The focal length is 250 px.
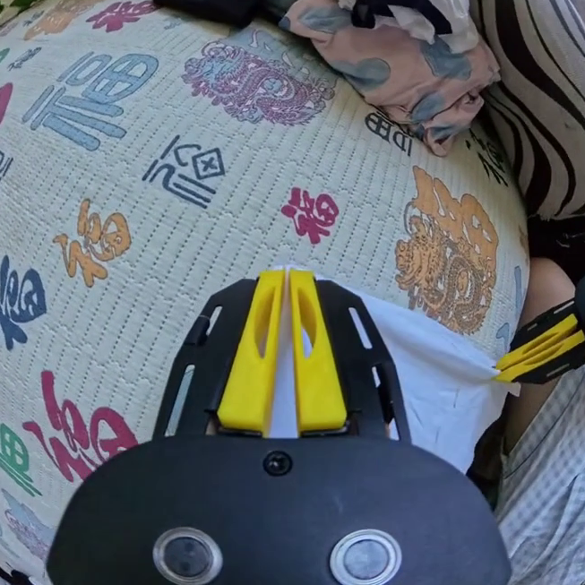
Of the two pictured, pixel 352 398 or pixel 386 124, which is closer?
pixel 352 398

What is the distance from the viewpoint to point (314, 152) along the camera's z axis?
0.584 feet

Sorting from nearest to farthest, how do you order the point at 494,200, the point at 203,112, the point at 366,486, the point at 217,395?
the point at 366,486 → the point at 217,395 → the point at 203,112 → the point at 494,200

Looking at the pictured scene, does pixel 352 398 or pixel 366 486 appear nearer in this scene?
pixel 366 486

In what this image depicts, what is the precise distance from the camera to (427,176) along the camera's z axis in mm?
209

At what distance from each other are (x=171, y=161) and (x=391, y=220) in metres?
0.175

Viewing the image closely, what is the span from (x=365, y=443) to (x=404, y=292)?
158 mm

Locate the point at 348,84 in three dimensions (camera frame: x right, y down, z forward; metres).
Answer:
(0.060, -0.209, 0.196)

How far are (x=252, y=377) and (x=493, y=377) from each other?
257 millimetres

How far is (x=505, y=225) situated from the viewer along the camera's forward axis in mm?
237

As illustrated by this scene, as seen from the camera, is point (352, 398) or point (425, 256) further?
point (425, 256)

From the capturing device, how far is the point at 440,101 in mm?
181

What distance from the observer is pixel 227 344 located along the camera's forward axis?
0.082 meters

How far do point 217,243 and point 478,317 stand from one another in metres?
0.248

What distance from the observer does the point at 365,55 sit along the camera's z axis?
16.5 cm

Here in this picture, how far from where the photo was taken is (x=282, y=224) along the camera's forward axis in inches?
6.62

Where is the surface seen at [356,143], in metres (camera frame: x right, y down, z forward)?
(0.056, -0.127, 0.189)

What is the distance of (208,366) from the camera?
7.5 centimetres

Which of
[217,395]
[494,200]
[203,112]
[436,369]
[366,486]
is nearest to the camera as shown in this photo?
[366,486]

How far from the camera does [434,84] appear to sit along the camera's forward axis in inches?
6.60

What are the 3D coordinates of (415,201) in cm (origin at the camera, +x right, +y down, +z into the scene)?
(11.1, -8.0, 20.0)

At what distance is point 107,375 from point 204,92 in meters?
0.226

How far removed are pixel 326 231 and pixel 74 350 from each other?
195mm
